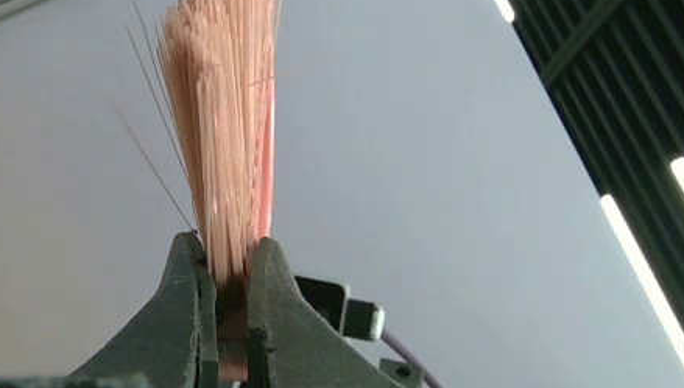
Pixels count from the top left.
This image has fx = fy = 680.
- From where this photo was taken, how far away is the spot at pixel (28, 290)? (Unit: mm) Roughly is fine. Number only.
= 866
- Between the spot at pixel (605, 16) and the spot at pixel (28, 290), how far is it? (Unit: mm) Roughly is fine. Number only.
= 2589
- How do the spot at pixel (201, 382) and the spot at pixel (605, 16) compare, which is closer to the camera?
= spot at pixel (201, 382)
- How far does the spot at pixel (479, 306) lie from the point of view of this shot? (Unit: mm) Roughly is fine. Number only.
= 860
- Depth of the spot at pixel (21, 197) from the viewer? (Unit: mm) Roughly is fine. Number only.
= 887
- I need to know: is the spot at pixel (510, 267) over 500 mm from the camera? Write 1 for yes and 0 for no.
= 1
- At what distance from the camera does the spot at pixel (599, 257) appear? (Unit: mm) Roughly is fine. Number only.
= 872
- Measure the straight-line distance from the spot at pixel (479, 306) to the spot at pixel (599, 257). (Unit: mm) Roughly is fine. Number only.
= 156
